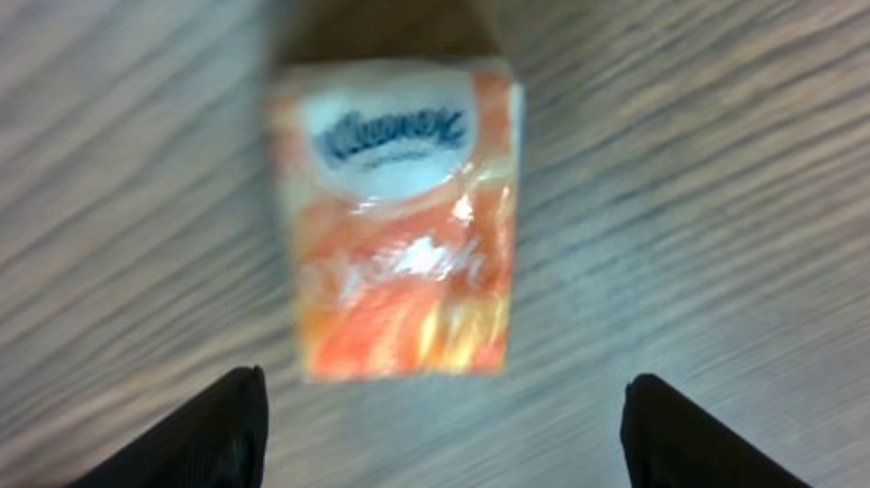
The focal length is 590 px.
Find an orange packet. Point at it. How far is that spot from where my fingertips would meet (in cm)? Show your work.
Where the fingertips would meet: at (449, 401), depth ≈ 9.5 cm
Orange packet: at (393, 128), depth ≈ 11.4 cm
Forward = object depth - fingertip depth = 11.4 - 9.5 = 1.9 cm
Right of the fingertips ≈ -1.1 cm
Down from the fingertips ≈ -4.6 cm
Total distance = √(forward² + right² + down²) = √(1.9² + (-1.1)² + (-4.6)²) = 5.1 cm
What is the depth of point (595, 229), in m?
0.160
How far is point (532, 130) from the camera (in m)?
0.147
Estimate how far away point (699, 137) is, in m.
0.151
